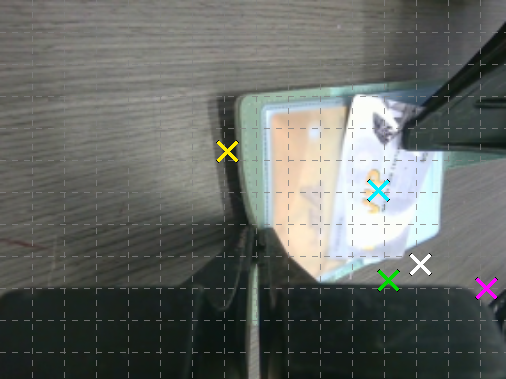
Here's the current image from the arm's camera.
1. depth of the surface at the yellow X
Maybe 141 mm.
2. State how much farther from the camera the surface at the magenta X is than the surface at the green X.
I'd say 101 mm.
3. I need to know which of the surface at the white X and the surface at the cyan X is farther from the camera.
The surface at the white X is further.
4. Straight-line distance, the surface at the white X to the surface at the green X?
Looks like 39 mm.
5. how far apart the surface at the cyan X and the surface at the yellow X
86 mm or so.
